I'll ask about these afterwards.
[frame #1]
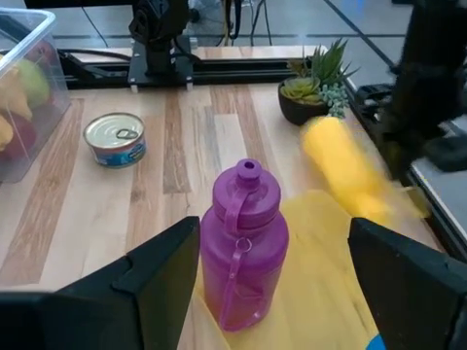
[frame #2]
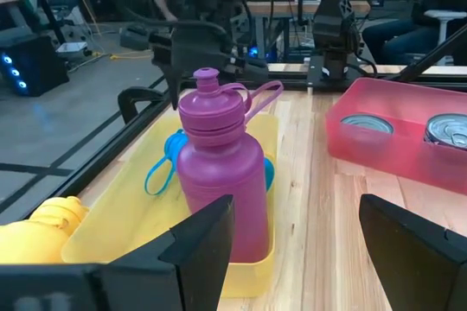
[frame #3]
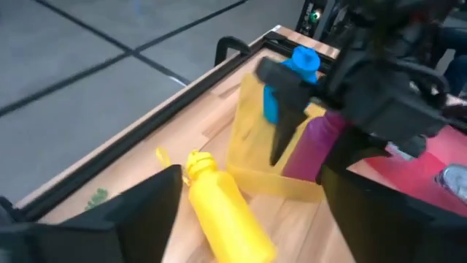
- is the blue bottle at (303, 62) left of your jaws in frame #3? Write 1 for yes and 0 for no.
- 0
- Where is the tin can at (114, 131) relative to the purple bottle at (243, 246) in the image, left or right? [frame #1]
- Left
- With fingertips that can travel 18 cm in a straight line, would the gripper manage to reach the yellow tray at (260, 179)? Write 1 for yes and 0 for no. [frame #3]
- 0
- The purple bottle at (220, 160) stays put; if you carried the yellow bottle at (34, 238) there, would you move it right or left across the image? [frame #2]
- Right
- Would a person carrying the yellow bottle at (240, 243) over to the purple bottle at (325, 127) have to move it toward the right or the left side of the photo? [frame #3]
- Right
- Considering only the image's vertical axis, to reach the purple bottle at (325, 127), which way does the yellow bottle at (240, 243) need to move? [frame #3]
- Up
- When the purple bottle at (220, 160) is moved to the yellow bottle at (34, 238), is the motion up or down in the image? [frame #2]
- Down
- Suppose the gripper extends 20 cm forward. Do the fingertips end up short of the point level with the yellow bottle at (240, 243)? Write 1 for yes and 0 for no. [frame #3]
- 0
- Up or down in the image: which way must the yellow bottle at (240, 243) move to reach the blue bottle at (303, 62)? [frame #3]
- Up
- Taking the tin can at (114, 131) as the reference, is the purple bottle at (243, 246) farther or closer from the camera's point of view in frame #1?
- Closer
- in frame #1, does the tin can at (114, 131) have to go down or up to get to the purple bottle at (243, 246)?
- Down
